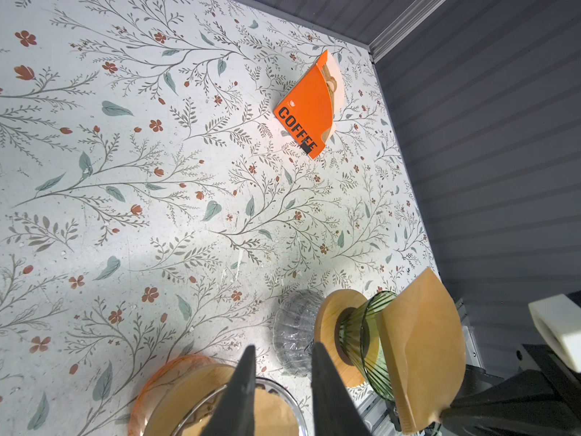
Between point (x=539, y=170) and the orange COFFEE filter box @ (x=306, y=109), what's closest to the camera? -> the orange COFFEE filter box @ (x=306, y=109)
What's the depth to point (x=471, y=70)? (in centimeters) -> 60 centimeters
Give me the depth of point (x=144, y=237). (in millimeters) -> 282 millimeters
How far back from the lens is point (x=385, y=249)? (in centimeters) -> 55 centimeters
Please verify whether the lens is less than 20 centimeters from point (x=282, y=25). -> no
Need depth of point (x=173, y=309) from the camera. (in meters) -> 0.28 meters
